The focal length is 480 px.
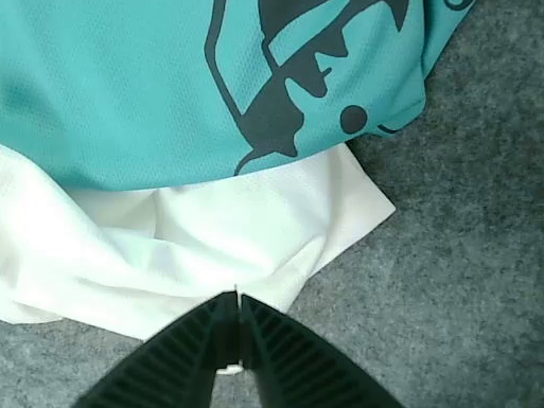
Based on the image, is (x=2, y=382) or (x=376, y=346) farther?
(x=2, y=382)

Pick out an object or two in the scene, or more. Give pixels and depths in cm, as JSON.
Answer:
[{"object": "white shirt", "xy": [194, 245], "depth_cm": 17.2}, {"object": "teal shirt", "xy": [141, 75], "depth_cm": 16.7}]

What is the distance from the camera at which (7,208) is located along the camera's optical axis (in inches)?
6.05

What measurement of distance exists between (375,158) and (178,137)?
80 millimetres

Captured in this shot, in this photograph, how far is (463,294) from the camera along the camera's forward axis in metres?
0.198

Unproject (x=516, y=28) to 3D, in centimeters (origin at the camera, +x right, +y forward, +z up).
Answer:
(9.2, 18.5, 6.6)

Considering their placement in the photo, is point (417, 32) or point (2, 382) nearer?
point (417, 32)

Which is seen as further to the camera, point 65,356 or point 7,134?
point 65,356

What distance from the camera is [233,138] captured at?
16.6 centimetres

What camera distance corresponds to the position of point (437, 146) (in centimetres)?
19.3

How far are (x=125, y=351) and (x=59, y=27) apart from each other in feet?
0.453

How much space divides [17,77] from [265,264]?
0.110 metres

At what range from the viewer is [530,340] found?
0.197 meters

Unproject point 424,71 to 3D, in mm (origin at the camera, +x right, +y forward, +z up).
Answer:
(57, 182, 49)

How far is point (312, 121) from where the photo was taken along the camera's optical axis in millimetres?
164

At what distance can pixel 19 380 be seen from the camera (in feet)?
0.732

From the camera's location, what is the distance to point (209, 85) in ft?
0.541

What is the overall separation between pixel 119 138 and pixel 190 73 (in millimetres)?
33
